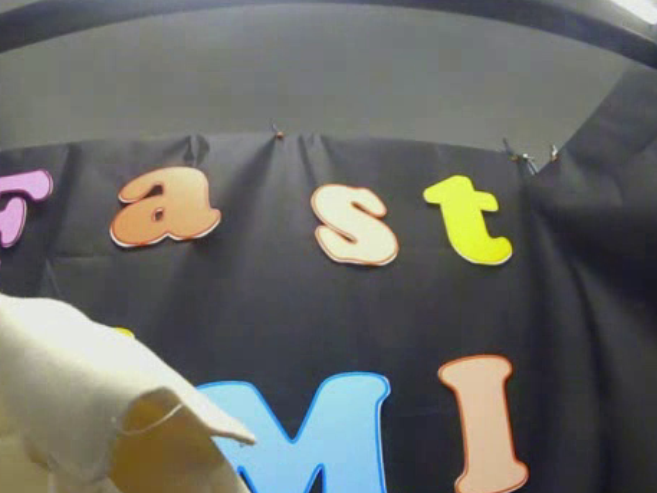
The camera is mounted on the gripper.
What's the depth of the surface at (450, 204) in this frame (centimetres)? 109.3 cm
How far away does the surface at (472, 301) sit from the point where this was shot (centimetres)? 91.4 cm
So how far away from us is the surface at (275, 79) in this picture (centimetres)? 228.9 cm
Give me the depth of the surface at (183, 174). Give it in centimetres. 100.5 cm
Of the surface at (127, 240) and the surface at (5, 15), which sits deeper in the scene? the surface at (127, 240)
